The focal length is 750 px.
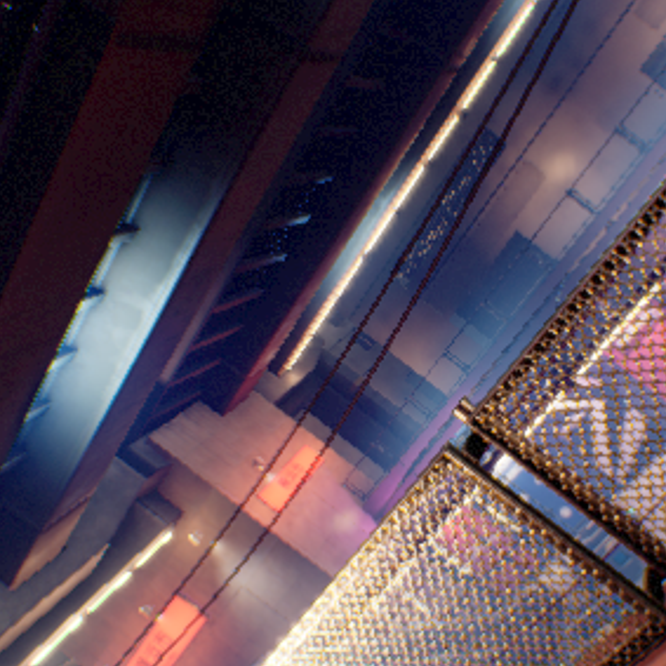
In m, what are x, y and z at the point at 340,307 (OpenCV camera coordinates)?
(0.82, -1.70, 51.91)

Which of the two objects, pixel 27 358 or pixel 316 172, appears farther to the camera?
pixel 316 172

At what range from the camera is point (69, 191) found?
432 inches

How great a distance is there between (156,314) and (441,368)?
3517cm

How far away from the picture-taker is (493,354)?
2704 cm

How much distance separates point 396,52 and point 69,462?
15.7m

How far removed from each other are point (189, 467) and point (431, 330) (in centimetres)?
2519

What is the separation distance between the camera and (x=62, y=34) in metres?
9.76

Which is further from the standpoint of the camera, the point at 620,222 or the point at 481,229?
the point at 481,229

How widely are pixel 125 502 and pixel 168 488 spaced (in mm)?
3019

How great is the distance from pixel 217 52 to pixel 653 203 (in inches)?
542

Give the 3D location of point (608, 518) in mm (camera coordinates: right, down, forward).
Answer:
(1078, 723, 2775)

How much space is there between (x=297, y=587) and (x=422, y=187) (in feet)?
90.6

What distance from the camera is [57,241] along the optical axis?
11.6 meters

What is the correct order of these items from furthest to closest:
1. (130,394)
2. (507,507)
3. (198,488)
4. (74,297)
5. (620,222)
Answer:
1. (198,488)
2. (130,394)
3. (620,222)
4. (74,297)
5. (507,507)

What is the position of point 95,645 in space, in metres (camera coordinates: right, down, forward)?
(-9.81, 13.34, 33.08)

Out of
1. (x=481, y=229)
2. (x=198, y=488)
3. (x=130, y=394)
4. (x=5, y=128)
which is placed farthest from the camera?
(x=481, y=229)

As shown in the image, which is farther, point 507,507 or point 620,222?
point 620,222

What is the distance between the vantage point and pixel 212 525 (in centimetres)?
2870

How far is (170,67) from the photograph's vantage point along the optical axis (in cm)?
1098

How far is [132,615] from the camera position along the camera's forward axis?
31.7 metres

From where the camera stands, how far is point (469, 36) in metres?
23.9

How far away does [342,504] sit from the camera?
30790 millimetres
